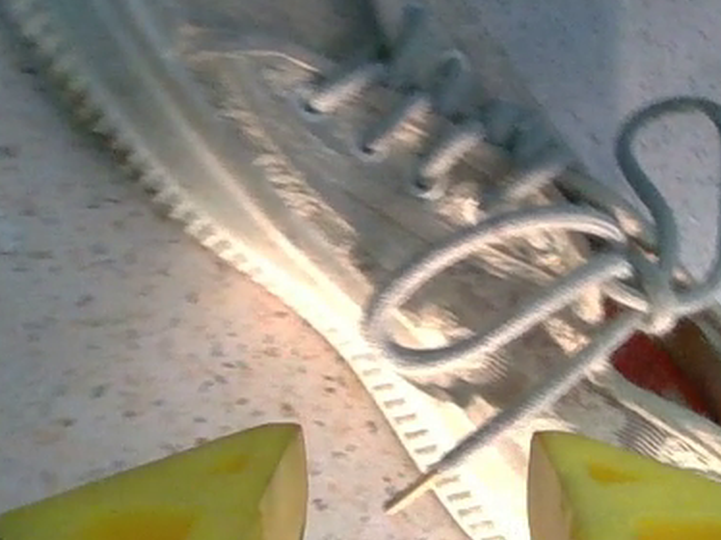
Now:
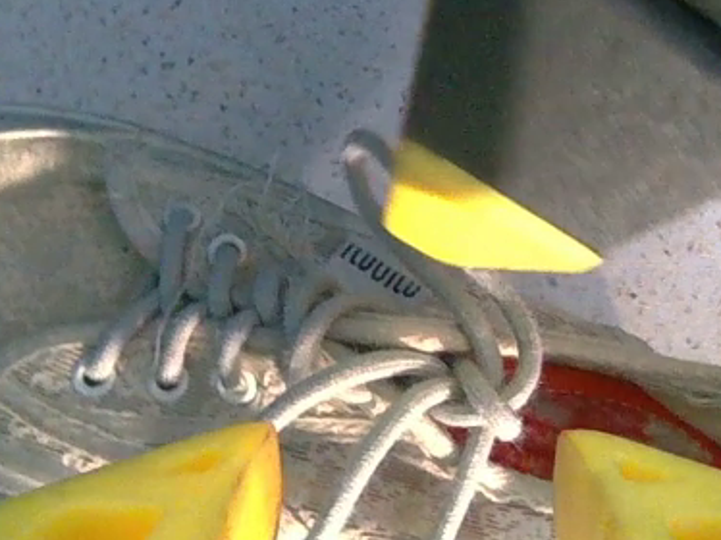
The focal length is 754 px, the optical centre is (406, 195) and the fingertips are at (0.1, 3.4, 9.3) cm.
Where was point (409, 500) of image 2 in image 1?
[531, 348]
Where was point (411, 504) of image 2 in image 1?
[531, 352]
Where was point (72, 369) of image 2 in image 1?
[296, 85]
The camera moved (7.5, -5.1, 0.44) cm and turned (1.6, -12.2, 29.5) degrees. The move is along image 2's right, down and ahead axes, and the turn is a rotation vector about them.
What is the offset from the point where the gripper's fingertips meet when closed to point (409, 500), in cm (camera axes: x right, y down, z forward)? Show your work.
Same point in image 1: (531, 348)
Lens distortion: small
Corrected for the turn = (531, 348) rotated by (-1.6, 12.2, -29.5) degrees = (770, 250)
Parallax in x = 770 − 409 = 361 px
Pixels from centre = 770 − 406 = 364 px
Depth = (focal length × move right − pixels from centre × move ahead) ÷ parallax = (754 × 7.5 − 364 × 0.44) ÷ 361 = (5655 − 160.16) ÷ 361 = 5494.84 ÷ 361 = 15.2 cm
Right of the camera = (x − centre x) × depth ÷ focal length = (409 − 406) × 15.2 ÷ 754 = 0.1 cm
Down from the camera = (y − centre y) × depth ÷ focal length = (500 − 195) × 15.2 ÷ 754 = 6.1 cm
From the fingertips = (right, down, depth) − fingertips = (0.1, 6.1, 15.2) − (0.1, 3.4, 9.3) = (0.0, 2.7, 5.9) cm
Between the fingers? no
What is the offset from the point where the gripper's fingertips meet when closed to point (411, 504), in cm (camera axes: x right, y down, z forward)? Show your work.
Same point in image 1: (531, 352)
Lens distortion: small
Corrected for the turn = (531, 352) rotated by (-1.6, 12.2, -29.5) degrees = (772, 254)
Parallax in x = 772 − 411 = 361 px
Pixels from centre = 772 − 406 = 366 px
Depth = (focal length × move right − pixels from centre × move ahead) ÷ parallax = (754 × 7.5 − 366 × 0.44) ÷ 361 = (5655 − 161.04) ÷ 361 = 5493.96 ÷ 361 = 15.2 cm
Right of the camera = (x − centre x) × depth ÷ focal length = (411 − 406) × 15.2 ÷ 754 = 0.1 cm
Down from the camera = (y − centre y) × depth ÷ focal length = (504 − 195) × 15.2 ÷ 754 = 6.2 cm
From the fingertips = (right, down, depth) − fingertips = (0.1, 6.2, 15.2) − (0.1, 3.4, 9.3) = (0.0, 2.8, 5.9) cm
Between the fingers? no
